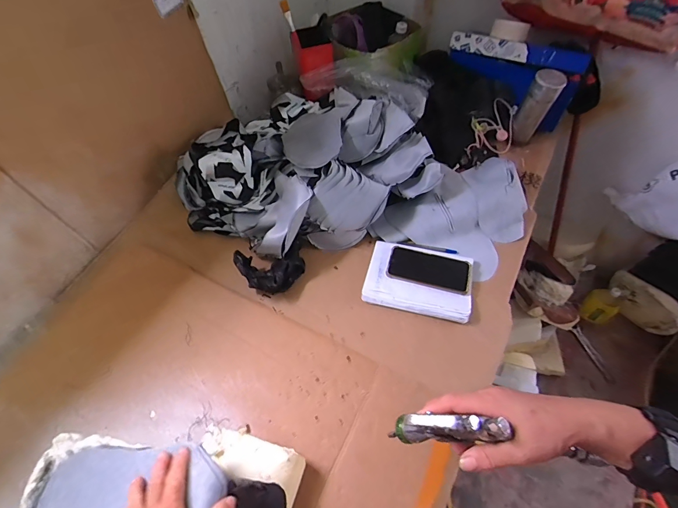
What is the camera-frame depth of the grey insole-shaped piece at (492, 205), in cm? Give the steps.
Edges: (484, 161), (513, 242)
Real size parallel to the image plane ≈ 19.8 cm
Size in the image = √((513 − 484)² + (242 − 161)²) = 86 px
Focal length ≈ 360 px
Distance = focal length × real size ÷ size in the image = 360 × 19.8 ÷ 86 = 82.9 cm
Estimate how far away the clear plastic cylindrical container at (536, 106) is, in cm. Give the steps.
Edges: (561, 72), (514, 144)
Real size parallel to the image plane ≈ 22.2 cm
Size in the image = √((561 − 514)² + (144 − 72)²) = 86 px
Distance = focal length × real size ÷ size in the image = 360 × 22.2 ÷ 86 = 92.9 cm
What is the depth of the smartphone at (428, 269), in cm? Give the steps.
Edges: (389, 260), (469, 278)
Real size parallel to the image plane ≈ 16.9 cm
Size in the image = √((469 − 389)² + (278 − 260)²) = 82 px
Distance = focal length × real size ÷ size in the image = 360 × 16.9 ÷ 82 = 74.2 cm
